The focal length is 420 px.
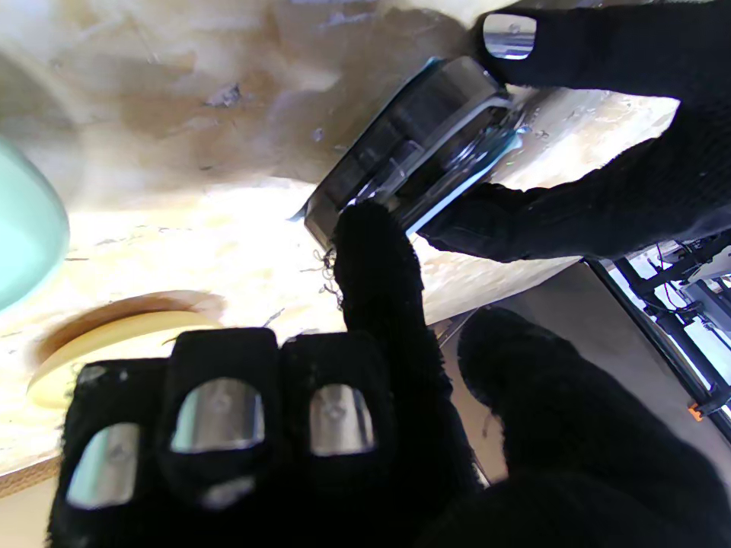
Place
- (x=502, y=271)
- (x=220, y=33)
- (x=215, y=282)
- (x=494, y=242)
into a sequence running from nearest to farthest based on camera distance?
(x=220, y=33) < (x=494, y=242) < (x=215, y=282) < (x=502, y=271)

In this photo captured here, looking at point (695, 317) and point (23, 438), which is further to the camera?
point (695, 317)

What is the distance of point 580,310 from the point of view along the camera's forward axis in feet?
2.614

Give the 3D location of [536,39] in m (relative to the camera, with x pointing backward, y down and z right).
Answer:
(-0.127, -0.071, 0.052)

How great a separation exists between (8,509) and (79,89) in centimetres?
45.6

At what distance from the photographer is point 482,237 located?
17.2 centimetres

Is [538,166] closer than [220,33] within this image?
No

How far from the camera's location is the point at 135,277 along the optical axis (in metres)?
0.172

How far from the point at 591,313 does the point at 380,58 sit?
0.795m

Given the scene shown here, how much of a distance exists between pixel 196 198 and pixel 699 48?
6.19 inches

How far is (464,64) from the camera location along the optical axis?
0.129 meters

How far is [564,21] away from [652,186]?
5.9 cm

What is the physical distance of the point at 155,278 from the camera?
0.590 feet

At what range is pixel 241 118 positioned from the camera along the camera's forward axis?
12.2 cm

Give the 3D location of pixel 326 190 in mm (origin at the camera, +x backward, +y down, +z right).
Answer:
(-156, -31, -15)

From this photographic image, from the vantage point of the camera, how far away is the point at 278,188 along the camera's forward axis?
0.162m

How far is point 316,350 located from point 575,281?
32.66 inches

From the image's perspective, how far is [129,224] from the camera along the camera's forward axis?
0.140 meters

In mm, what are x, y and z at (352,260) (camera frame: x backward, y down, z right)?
(-125, -4, -4)

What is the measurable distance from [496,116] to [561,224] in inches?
1.83

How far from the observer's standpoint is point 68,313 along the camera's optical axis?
17.3cm

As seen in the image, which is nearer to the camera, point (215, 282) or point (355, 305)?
point (355, 305)

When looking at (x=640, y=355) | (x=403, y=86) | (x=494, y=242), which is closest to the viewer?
(x=403, y=86)
